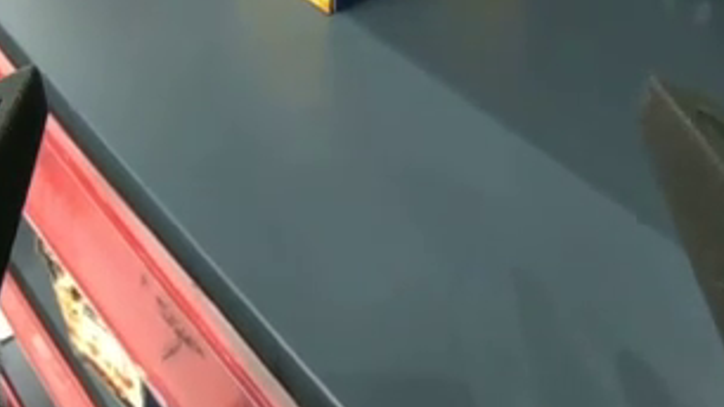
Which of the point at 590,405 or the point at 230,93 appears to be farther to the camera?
the point at 230,93

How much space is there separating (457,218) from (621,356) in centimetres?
6.6

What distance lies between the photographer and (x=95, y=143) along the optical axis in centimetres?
28.8

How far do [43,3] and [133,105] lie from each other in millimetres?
84

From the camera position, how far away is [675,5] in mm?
363

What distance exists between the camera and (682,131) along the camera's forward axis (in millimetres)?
111

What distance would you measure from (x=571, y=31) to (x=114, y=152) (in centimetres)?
20.3

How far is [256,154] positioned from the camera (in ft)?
0.94

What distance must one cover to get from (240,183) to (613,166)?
137 millimetres

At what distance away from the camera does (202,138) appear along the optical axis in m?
0.29

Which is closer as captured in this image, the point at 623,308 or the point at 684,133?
the point at 684,133

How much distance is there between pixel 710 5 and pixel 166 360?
287 millimetres

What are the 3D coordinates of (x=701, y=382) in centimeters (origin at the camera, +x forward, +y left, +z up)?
(24.2, -9.9, -5.1)

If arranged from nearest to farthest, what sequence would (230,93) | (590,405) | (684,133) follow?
(684,133) < (590,405) < (230,93)

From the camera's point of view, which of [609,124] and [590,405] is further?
[609,124]

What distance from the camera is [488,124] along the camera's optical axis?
30.4cm

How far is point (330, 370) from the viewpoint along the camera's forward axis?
23.5 cm

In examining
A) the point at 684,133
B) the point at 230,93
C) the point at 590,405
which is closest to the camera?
the point at 684,133

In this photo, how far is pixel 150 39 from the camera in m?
0.32

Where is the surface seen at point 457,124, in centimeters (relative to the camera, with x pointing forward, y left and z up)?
(30.3, -3.7, 3.1)

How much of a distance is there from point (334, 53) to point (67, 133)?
11.6 cm

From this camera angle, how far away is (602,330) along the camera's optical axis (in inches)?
9.85

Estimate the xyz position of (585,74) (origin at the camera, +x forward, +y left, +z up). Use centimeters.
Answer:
(32.6, -9.2, 5.4)
